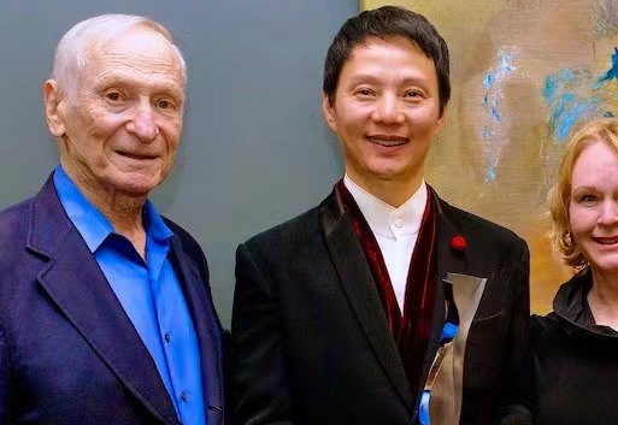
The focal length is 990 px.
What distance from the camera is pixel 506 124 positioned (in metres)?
2.19

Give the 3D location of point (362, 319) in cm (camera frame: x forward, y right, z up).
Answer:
(165, 9, -18)

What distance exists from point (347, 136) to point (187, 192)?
52 centimetres

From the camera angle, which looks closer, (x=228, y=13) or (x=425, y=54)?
(x=425, y=54)

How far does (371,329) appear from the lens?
1.64 metres

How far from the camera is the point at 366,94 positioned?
1.72m

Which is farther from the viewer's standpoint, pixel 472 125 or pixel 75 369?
pixel 472 125

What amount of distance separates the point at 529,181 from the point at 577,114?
0.62ft

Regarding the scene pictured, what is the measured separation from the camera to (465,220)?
71.1 inches

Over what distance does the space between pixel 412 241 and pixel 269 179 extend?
501 mm

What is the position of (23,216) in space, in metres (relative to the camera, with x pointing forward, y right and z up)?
(1.57, -0.45, -0.01)

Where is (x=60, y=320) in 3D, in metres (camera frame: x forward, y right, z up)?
(1.48, -0.37, -0.16)

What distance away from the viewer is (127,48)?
64.2 inches

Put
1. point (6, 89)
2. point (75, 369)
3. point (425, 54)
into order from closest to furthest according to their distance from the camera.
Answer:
point (75, 369), point (425, 54), point (6, 89)

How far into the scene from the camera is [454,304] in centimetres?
152

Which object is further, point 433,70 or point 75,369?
point 433,70

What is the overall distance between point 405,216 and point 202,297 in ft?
1.27

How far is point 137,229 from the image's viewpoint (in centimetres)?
171

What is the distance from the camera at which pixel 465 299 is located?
153 centimetres

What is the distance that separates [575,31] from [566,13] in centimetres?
4

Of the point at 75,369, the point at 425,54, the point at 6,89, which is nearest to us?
the point at 75,369

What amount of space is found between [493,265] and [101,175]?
2.29 feet

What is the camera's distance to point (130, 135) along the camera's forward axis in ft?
5.30
